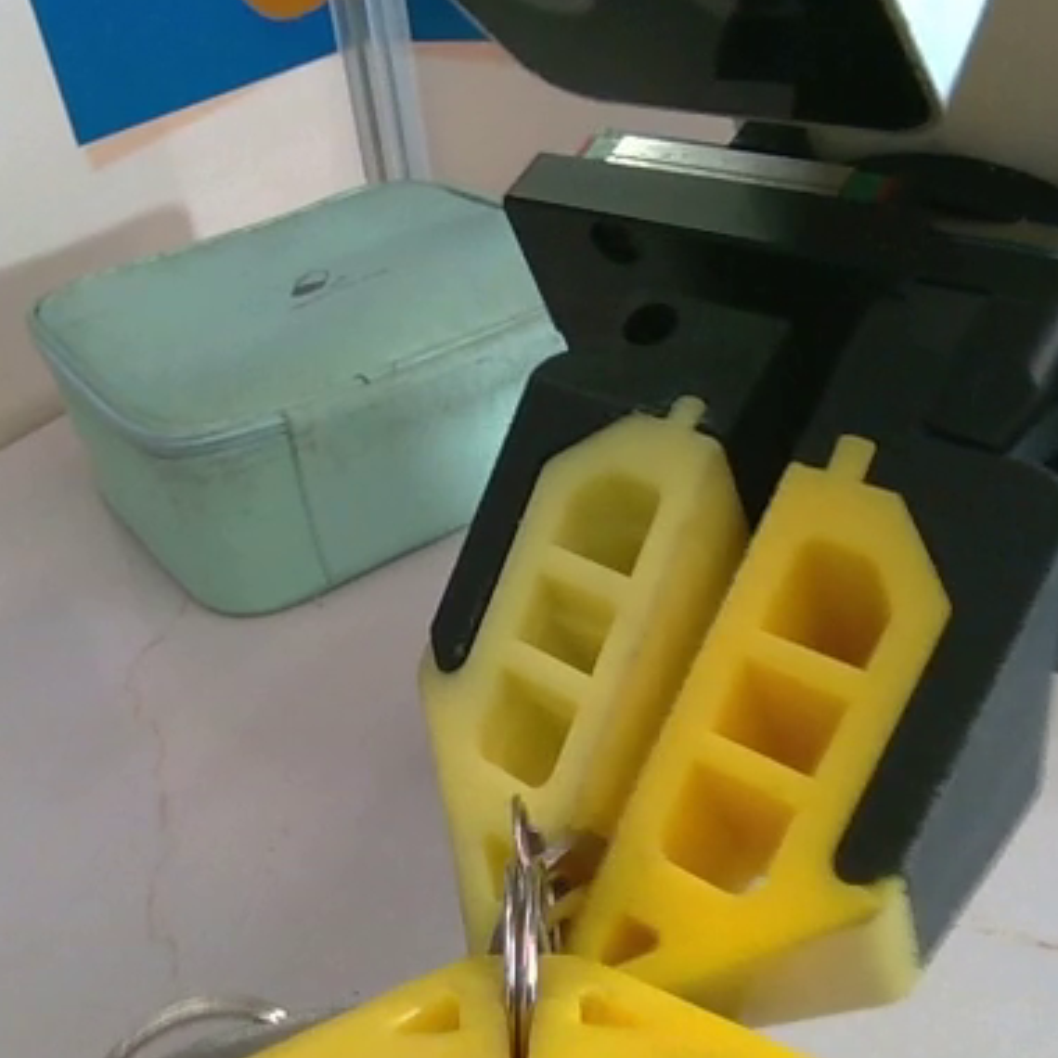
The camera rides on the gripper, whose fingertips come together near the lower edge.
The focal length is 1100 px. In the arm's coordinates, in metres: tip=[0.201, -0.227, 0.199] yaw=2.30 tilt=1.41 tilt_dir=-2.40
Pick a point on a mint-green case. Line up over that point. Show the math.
Mint-green case: pixel (290, 388)
Spot straight below the gripper: (523, 1018)
Gap right in the picture: about -0.099 m
Gap up in the picture: about 0.358 m
Picture right, in the arm's axes = (cos(yaw), sin(yaw)) = (cos(2.30), sin(2.30)) = (-0.666, 0.746)
Picture up, in the arm's axes = (-sin(yaw), cos(yaw)) = (-0.746, -0.666)
Move = gap right * picture right + gap up * picture up = -0.099 * (-0.666, 0.746) + 0.358 * (-0.746, -0.666) = (-0.201, -0.312) m
Goal = tip + move = (0.201, -0.227) + (-0.201, -0.312) = (0.000, -0.539) m
Length of the move = sqrt((-0.201)^2 + (-0.312)^2) = 0.371 m
Lined up before the move (within 0.02 m)? 0.371 >= 0.02, so no
